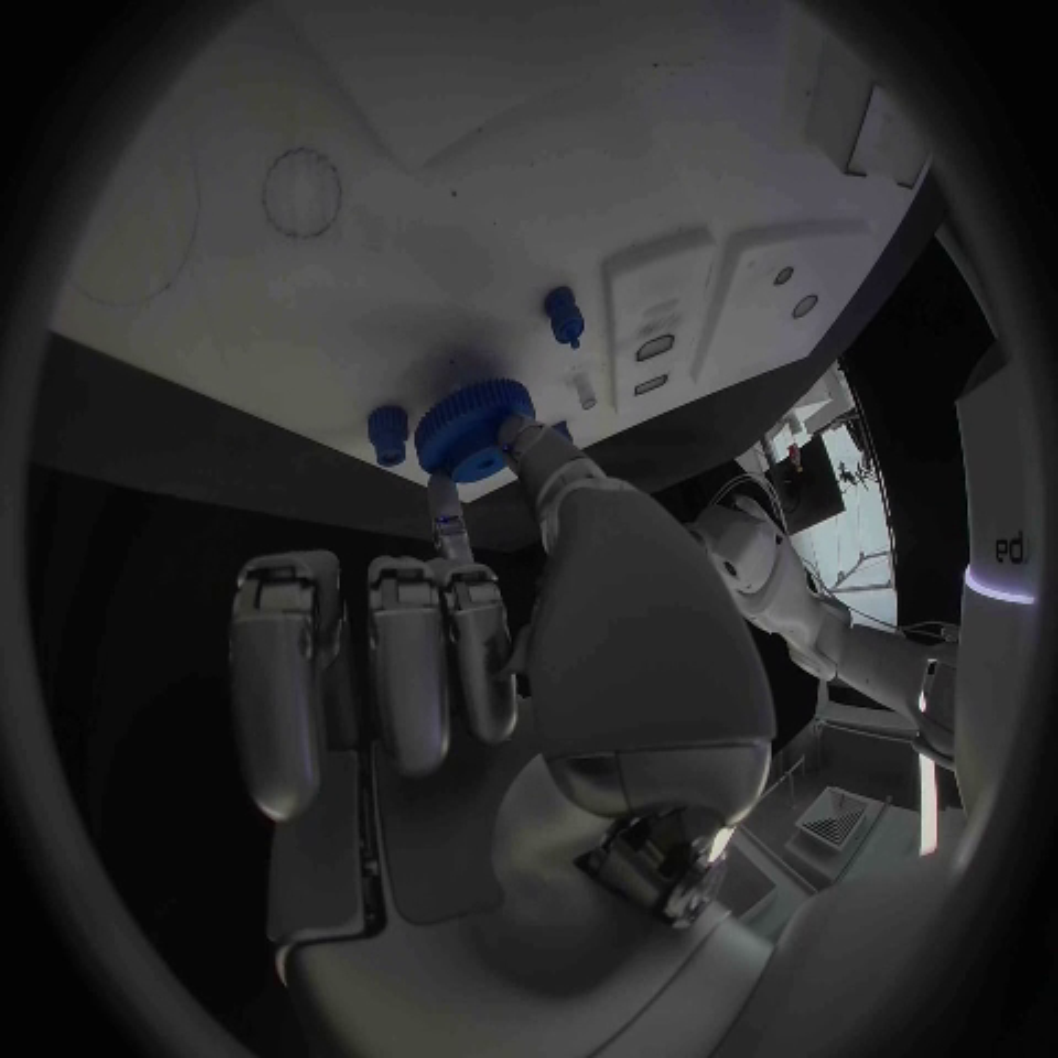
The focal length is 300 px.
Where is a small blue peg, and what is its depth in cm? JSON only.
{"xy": [565, 320], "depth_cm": 10.8}
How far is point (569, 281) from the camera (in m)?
0.106
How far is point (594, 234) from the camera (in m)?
0.088
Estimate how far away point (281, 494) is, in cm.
16.6
